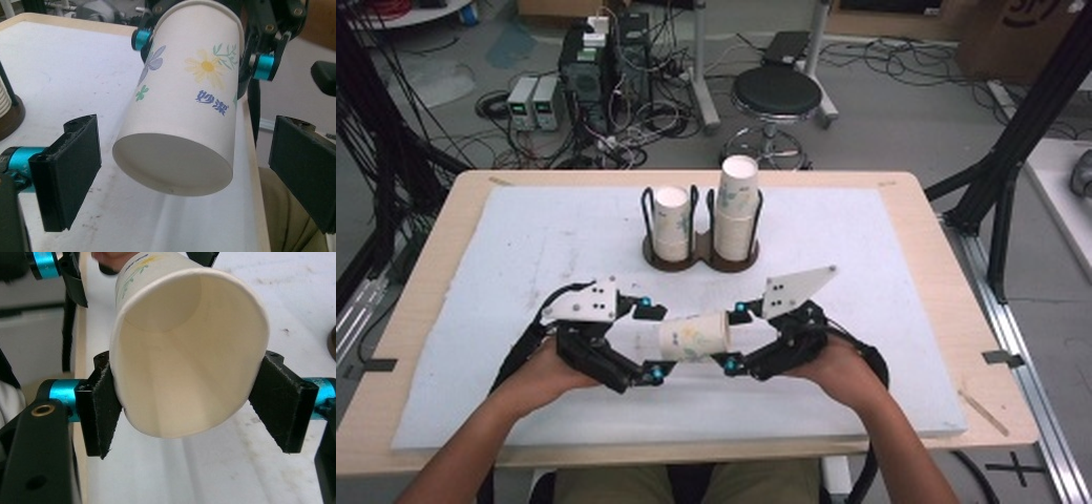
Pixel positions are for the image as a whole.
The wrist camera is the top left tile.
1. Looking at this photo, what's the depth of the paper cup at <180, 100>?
The paper cup at <180, 100> is at a depth of 10.1 cm.
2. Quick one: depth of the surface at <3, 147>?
Looking through the camera, the surface at <3, 147> is about 25.2 cm away.
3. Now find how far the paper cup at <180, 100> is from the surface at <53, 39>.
The surface at <53, 39> and the paper cup at <180, 100> are 47.1 cm apart.
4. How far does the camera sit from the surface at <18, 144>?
The camera is separated from the surface at <18, 144> by 25.7 cm.
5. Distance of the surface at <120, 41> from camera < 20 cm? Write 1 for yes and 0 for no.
0
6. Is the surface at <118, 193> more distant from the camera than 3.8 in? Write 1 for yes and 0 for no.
1
